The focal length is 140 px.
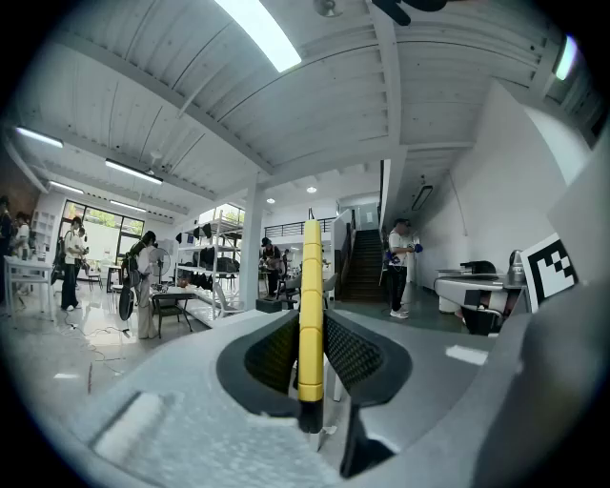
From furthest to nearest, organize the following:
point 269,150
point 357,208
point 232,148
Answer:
point 357,208, point 269,150, point 232,148

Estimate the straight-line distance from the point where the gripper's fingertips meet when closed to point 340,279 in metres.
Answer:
3.564

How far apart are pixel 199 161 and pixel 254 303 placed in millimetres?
2626

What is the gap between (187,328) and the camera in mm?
1732

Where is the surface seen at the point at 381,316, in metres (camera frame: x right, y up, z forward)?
(1.265, -1.313, 2.087)

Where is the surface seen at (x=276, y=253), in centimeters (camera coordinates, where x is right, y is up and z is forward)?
(-72.2, -33.4, 342.2)

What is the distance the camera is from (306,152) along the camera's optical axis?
200.7 centimetres

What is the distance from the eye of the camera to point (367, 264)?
4.645 meters

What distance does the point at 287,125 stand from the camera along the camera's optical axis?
59.26 inches

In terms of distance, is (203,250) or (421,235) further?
(421,235)

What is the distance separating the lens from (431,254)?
3.411 m

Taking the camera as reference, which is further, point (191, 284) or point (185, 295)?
point (191, 284)

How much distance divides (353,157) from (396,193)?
147.7cm

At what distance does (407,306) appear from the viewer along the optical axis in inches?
94.86

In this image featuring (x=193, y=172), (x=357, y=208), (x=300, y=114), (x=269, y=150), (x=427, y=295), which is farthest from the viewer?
(x=357, y=208)

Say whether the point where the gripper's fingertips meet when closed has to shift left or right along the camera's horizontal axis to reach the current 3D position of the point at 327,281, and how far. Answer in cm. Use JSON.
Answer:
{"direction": "right", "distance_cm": 29.3}

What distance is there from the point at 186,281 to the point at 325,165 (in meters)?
2.793

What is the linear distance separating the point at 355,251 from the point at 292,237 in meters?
3.056

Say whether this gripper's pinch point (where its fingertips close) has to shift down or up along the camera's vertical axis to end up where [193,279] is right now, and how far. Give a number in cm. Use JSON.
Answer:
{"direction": "down", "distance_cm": 64.3}

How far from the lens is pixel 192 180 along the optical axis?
248.5 centimetres

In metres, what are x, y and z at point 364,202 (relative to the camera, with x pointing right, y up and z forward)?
(3.276, 2.085, 7.670)

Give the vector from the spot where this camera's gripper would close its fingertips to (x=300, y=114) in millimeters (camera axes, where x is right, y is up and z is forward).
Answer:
(-77, 1502, 1248)

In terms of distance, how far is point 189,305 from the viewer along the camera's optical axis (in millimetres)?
2514

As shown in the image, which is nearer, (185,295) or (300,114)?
(300,114)

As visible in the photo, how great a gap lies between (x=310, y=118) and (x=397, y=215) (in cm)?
434.5

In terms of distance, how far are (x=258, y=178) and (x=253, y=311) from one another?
2.241 meters

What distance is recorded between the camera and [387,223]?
4.611 metres
